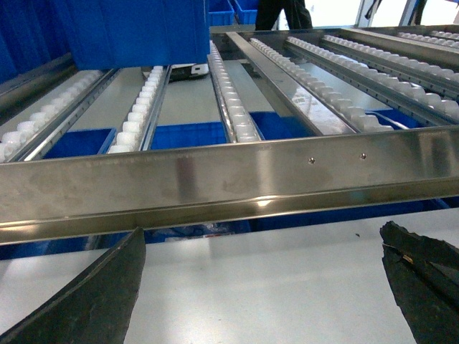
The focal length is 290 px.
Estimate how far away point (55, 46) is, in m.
0.70
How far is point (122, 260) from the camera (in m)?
0.08
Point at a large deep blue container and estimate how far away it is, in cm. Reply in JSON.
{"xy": [112, 34], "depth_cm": 63.7}
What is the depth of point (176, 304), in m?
0.33
